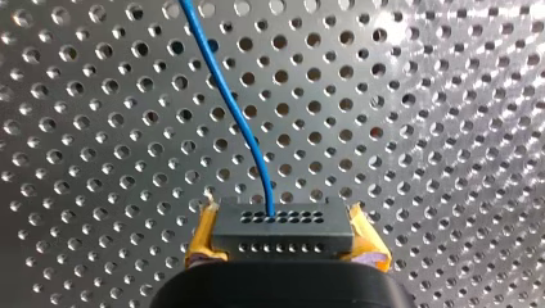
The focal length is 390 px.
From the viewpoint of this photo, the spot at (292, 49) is 230 mm away.
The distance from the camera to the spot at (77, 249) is 257 mm.
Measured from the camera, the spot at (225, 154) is 246 mm away.
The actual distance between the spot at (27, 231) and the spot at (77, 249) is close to 32 mm.
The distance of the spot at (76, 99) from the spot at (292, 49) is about 130 mm.
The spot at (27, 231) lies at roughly 250 mm from the camera.
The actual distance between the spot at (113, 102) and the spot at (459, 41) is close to 212 mm.
